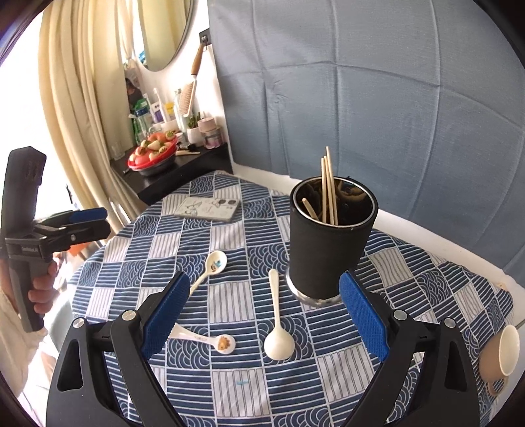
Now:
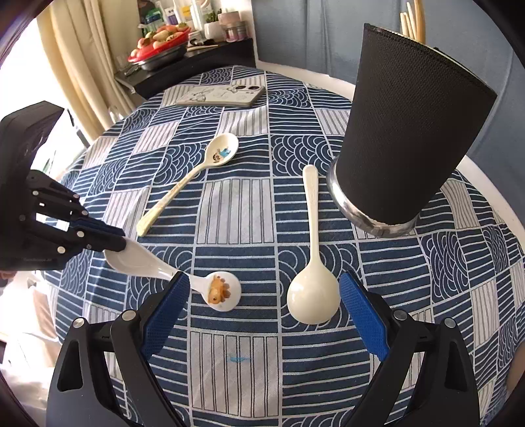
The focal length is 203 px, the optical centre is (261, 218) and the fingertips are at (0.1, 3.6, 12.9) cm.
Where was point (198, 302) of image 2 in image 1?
[214, 354]
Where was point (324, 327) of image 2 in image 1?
[287, 361]
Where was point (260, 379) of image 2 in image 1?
[255, 393]
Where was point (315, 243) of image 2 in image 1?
[277, 317]
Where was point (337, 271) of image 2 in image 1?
[292, 331]
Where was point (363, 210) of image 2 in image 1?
[306, 293]
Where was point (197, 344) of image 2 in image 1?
[217, 378]
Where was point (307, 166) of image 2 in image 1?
[271, 270]
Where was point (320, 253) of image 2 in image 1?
[281, 322]
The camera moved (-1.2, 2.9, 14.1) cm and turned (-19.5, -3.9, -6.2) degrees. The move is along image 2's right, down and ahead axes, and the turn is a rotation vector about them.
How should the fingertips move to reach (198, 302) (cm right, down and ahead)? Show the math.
Same point in image 1: (214, 354)
Lens distortion: too large to triangulate
Depth by eye ≈ 15.3 cm
Right of the camera ≈ -5.3 cm
Down from the camera ≈ 7.0 cm
Offset = (right, down, depth) - fingertips = (-5.3, 7.0, 15.3) - (0.1, 3.6, 12.9) = (-5.4, 3.4, 2.4) cm
Between the fingers? no
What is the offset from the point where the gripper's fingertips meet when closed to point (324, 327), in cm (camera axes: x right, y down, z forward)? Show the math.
Same point in image 1: (287, 361)
Lens distortion: too large to triangulate
Depth by eye ≈ 13.5 cm
Right of the camera ≈ 4.8 cm
Down from the camera ≈ 8.5 cm
Offset = (right, down, depth) - fingertips = (4.8, 8.5, 13.5) - (0.1, 3.6, 12.9) = (4.7, 4.9, 0.6) cm
Between the fingers? no
